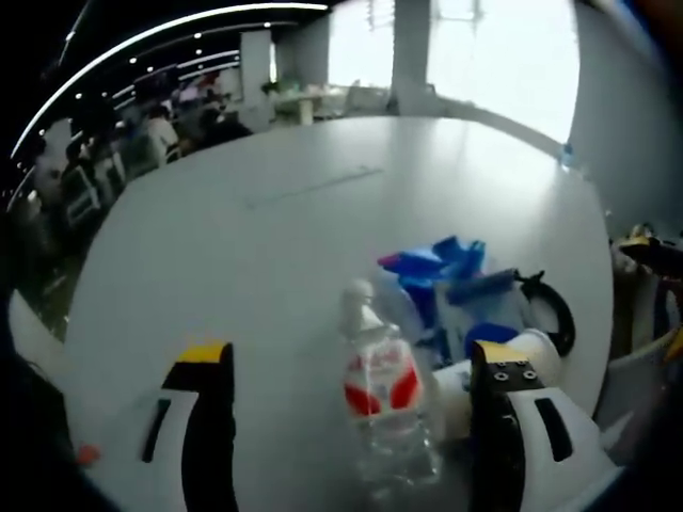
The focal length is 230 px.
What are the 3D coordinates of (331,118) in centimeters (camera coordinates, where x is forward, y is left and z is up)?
(229.9, 22.7, 151.6)

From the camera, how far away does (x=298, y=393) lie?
153 millimetres

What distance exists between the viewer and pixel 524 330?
0.553ft

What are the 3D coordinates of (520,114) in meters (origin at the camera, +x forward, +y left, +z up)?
(1.475, -1.690, 1.355)

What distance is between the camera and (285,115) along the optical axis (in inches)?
114.87

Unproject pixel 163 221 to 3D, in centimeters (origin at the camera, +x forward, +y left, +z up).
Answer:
(33.2, 37.0, 5.7)

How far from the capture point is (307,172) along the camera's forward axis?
0.462 m

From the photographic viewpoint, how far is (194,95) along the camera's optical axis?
297.4 centimetres

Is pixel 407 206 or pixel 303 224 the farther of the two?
pixel 407 206

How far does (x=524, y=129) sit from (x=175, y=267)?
103.73 inches

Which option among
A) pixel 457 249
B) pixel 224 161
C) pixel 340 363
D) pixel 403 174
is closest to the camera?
pixel 340 363

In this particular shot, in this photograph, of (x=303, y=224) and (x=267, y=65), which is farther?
(x=267, y=65)

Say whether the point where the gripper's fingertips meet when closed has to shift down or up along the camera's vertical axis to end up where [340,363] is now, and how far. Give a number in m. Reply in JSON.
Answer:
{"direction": "down", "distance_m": 0.045}

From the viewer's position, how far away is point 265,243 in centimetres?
28.7

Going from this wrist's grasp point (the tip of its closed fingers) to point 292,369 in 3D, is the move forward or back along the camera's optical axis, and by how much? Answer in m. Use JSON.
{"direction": "forward", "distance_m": 0.044}

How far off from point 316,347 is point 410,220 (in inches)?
9.13

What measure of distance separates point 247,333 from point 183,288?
0.118 m

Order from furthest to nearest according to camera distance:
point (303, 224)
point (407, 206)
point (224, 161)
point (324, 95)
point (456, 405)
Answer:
point (324, 95) > point (224, 161) > point (407, 206) > point (303, 224) > point (456, 405)

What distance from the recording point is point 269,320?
0.666 ft

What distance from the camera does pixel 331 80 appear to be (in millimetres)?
3501

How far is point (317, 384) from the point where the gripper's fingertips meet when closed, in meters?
0.073

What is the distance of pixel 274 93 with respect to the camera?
2.625 metres

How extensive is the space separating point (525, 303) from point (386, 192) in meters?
0.293

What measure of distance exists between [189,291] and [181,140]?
8.059 feet

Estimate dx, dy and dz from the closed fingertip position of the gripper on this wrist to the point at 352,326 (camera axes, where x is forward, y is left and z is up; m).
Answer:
(0.032, -0.004, -0.004)

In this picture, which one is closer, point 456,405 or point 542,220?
point 456,405

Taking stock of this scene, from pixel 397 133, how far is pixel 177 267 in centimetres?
82.1
